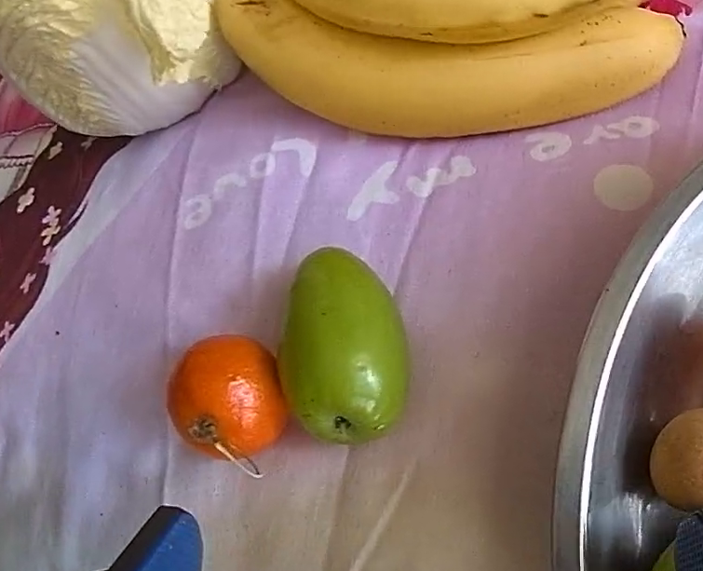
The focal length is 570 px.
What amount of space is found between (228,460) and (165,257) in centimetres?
8.7

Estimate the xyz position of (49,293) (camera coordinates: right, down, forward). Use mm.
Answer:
(-137, 1, 233)

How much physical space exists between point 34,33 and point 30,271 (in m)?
0.12

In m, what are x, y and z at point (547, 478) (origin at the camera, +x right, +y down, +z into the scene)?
(0.053, 0.052, 0.142)

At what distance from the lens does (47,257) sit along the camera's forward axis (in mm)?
243

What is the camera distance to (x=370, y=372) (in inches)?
5.75

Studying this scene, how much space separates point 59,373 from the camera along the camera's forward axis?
0.703ft

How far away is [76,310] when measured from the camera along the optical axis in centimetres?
22.2

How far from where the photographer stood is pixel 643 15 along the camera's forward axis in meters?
0.17

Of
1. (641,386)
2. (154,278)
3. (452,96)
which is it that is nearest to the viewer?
(641,386)

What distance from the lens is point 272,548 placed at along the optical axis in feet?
0.53

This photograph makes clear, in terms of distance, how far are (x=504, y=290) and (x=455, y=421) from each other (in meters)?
0.04

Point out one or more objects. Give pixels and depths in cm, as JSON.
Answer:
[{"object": "small brown round fruit", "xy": [697, 457], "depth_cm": 11.6}, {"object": "green mango", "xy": [342, 359], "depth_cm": 14.7}, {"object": "bowl", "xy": [619, 339], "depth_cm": 12.2}, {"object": "orange", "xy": [228, 400], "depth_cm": 15.4}]

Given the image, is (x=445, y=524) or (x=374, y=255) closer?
(x=445, y=524)

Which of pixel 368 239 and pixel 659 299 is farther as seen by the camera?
pixel 368 239

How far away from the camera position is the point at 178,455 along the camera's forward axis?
0.18 m

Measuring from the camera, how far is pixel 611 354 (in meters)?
0.12

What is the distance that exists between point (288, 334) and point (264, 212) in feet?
0.21
